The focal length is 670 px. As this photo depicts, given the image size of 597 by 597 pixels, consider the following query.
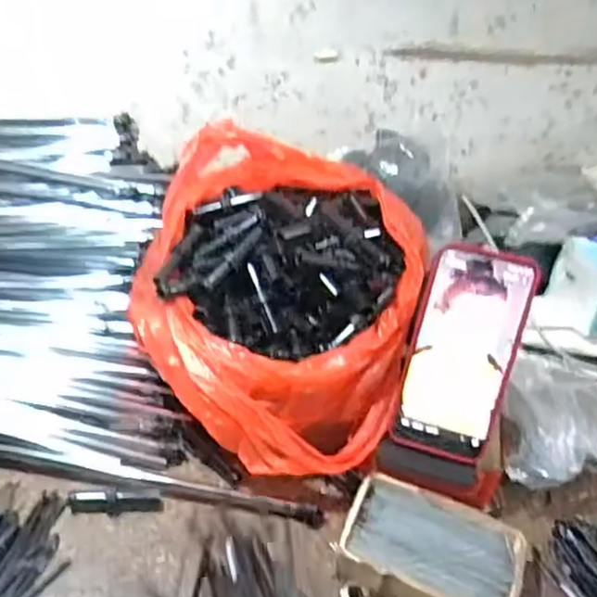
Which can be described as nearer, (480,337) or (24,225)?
(480,337)

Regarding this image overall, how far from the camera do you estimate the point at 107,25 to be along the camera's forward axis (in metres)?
0.736

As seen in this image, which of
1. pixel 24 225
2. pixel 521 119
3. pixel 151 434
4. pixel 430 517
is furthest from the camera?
pixel 521 119

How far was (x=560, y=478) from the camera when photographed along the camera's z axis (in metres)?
0.557

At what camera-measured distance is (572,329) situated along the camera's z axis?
78.3 centimetres

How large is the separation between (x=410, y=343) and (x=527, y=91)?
1.441 ft

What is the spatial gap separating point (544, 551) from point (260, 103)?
1.850 ft

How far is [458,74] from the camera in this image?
82.0 centimetres

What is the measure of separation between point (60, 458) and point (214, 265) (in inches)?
8.38

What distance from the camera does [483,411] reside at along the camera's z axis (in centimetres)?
53.5

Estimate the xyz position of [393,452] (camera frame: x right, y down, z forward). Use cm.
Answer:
(7.8, 12.9, 55.4)

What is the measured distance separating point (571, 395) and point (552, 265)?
26.0cm

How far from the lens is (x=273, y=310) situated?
1.916 ft

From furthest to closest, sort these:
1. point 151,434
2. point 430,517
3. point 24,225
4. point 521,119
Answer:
point 521,119, point 24,225, point 151,434, point 430,517

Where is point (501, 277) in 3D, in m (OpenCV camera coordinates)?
(0.154, -0.015, 0.524)

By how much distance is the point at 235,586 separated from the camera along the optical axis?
43.4cm

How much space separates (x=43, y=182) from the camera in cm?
72.3

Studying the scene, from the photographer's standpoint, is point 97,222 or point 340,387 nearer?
point 340,387

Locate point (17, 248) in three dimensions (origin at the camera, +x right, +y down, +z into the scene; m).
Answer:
(-0.298, -0.052, 0.696)

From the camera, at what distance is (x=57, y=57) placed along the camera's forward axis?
0.748 meters

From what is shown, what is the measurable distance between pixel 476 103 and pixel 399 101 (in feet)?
0.314

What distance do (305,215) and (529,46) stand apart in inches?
15.06
